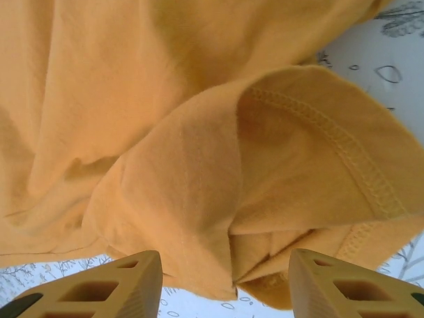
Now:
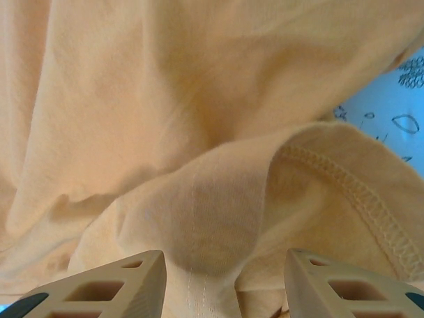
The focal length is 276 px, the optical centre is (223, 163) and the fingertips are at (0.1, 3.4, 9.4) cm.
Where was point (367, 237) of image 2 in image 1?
[347, 180]
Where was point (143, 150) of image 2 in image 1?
[145, 110]
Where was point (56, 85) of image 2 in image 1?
[65, 50]
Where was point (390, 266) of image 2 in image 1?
[368, 205]
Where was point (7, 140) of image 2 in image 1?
[25, 107]
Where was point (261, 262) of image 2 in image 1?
[250, 209]
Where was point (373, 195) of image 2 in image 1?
[353, 140]
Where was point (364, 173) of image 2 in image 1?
[343, 118]
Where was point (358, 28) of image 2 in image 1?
out of view
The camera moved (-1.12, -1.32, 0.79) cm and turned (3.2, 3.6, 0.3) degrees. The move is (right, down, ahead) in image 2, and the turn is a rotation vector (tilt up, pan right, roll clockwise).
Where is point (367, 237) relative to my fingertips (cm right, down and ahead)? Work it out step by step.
Match in image 1: (347, 180)
Lens distortion: small
Without the rotation = (347, 180) rotated by (-3.2, -3.6, -0.3) degrees = (327, 194)
Parallax in y = 194 - 237 = -43 px
Pixels from centre = 194 - 163 = 31 px
Depth = (focal length × move down - pixels from centre × move ahead) / parallax = (276 × (-1.32) - 31 × 0.79) / (-43) = (-364.32 - 24.49) / (-43) = -388.81 / (-43) = 9.0 cm
Right of the camera = (x - centre x) × depth / focal length = (367 - 223) × 9.0 / 276 = 4.7 cm
Down from the camera = (y - centre y) × depth / focal length = (237 - 163) × 9.0 / 276 = 2.4 cm
From the fingertips = (right, down, depth) - fingertips = (4.7, 2.4, 9.0) - (0.1, 3.4, 9.4) = (4.6, -1.0, -0.4) cm
Between the fingers? maybe
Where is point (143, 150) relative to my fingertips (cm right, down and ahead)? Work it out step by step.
Match in image 1: (145, 110)
Lens distortion: small
Without the rotation = (145, 110) rotated by (-3.2, -3.6, -0.3) degrees = (126, 125)
Parallax in y = 125 - 150 = -25 px
Pixels from centre = 125 - 163 = -38 px
Depth = (focal length × move down - pixels from centre × move ahead) / parallax = (276 × (-1.32) - (-38) × 0.79) / (-25) = (-364.32 - (-30.02)) / (-25) = -334.3 / (-25) = 13.4 cm
Right of the camera = (x - centre x) × depth / focal length = (143 - 223) × 13.4 / 276 = -3.9 cm
Down from the camera = (y - centre y) × depth / focal length = (150 - 163) × 13.4 / 276 = -0.6 cm
From the fingertips = (right, down, depth) - fingertips = (-3.9, -0.6, 13.4) - (0.1, 3.4, 9.4) = (-4.0, -4.0, 4.0) cm
Between the fingers? no
